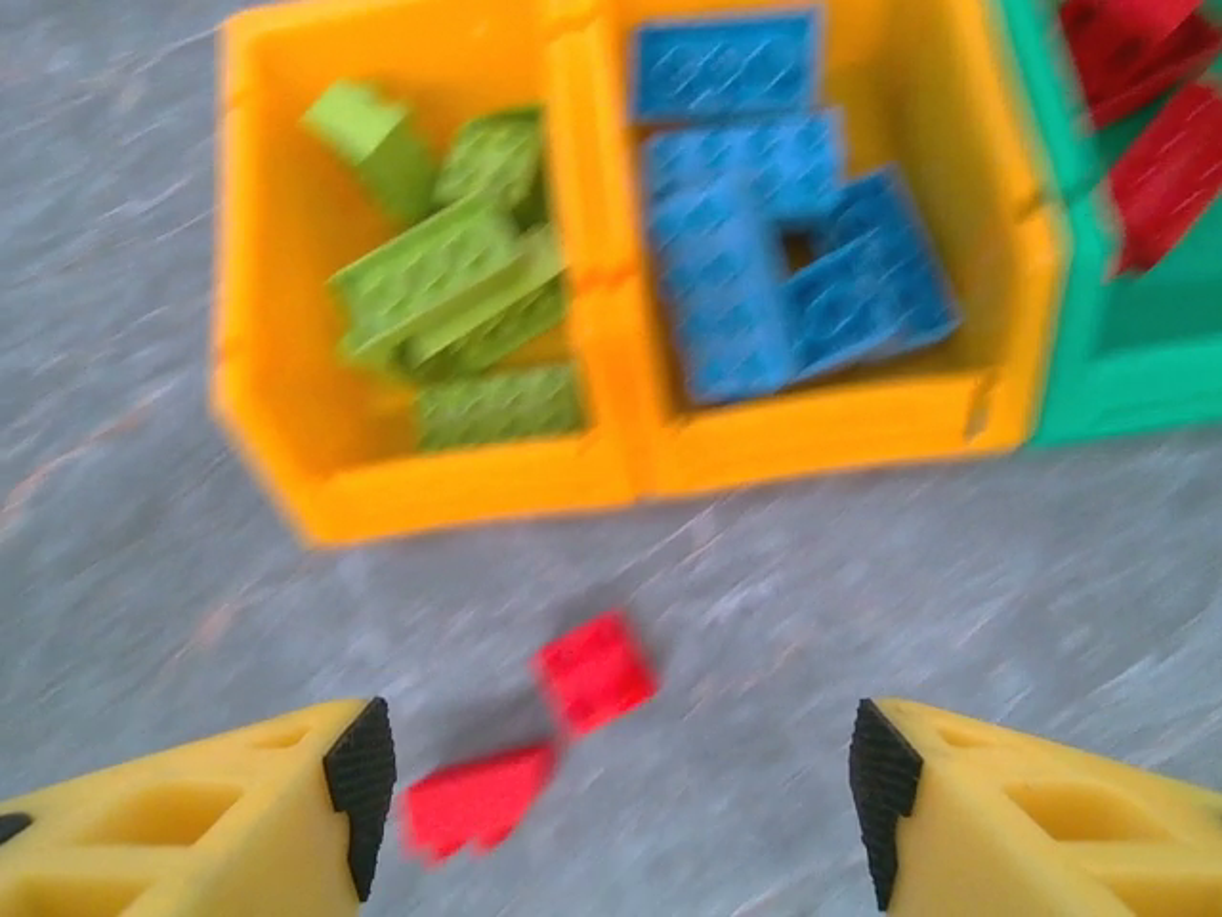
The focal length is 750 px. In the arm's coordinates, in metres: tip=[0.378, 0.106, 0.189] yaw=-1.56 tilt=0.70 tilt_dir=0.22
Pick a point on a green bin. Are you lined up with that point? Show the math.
Green bin: at (1117, 383)
Where the gripper would land if lowered vertically: (707, 664)
Offset right in the image ≈ 0.126 m
Offset up in the image ≈ 0.082 m
Image right, in the arm's axes = (cos(yaw), sin(yaw)) = (cos(-1.56), sin(-1.56)) = (0.011, -1.000)
Image up, in the arm's axes = (-sin(yaw), cos(yaw)) = (1.000, 0.011)
Move = offset right × image right + offset up × image up = 0.126 × (0.011, -1.000) + 0.082 × (1.000, 0.011) = (0.083, -0.125) m
New position = tip + move = (0.378, 0.106) + (0.083, -0.125) = (0.461, -0.019) m
Distance to move = √(0.083² + (-0.125)²) = 0.150 m
Lined up (within 0.02 m)? 0.150 ≥ 0.02, so no
